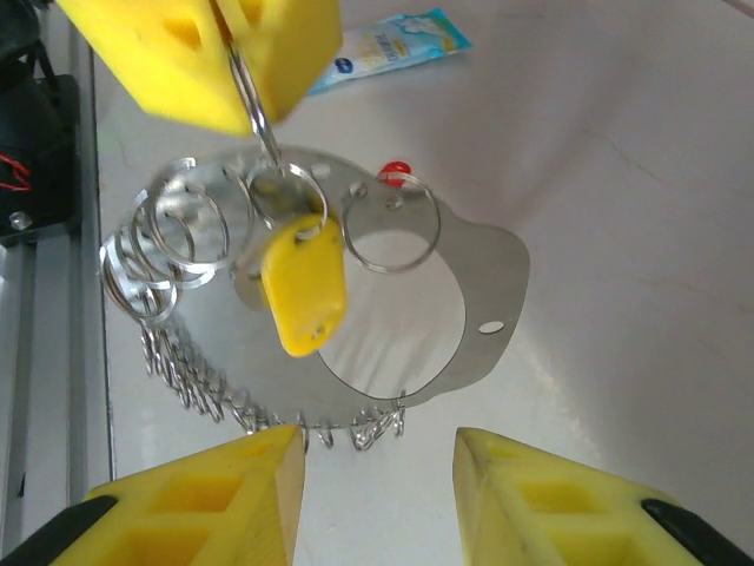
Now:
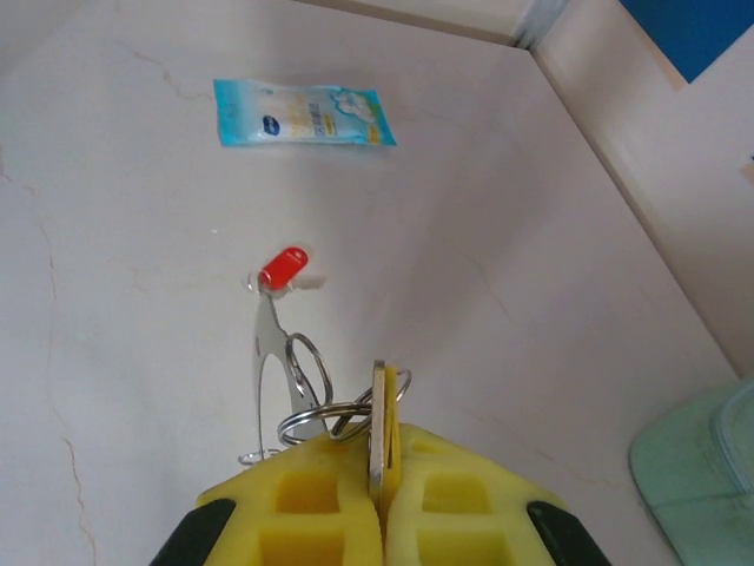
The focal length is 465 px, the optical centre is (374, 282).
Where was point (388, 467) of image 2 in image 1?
on the gripper
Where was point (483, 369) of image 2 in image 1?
[638, 233]
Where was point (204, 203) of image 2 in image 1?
[298, 146]
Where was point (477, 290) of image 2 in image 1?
[607, 159]
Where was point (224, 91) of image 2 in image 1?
hidden
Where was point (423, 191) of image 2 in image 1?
[516, 83]
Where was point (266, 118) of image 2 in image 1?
[338, 60]
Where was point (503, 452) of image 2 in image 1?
[691, 312]
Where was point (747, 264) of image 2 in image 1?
out of view
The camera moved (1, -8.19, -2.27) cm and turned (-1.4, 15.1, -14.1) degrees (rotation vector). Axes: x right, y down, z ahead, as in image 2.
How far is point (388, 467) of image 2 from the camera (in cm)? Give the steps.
Same point in image 1: it moves with the camera, so can't triangulate
Depth ≈ 7.0 cm
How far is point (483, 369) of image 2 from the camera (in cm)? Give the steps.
Same point in image 1: (638, 233)
Lens distortion: small
Without the rotation = (638, 233) rotated by (1.4, -15.1, 14.1) degrees = (500, 272)
Parallax in y = 272 - 369 = -97 px
Pixels from centre = 272 - 282 = -10 px
Depth = (focal length · move down - pixels from centre · move ahead) / parallax = (465 · (-8.19) - (-10) · (-2.27)) / (-97) = (-3808.35 - 22.7) / (-97) = -3831.05 / (-97) = 39.5 cm
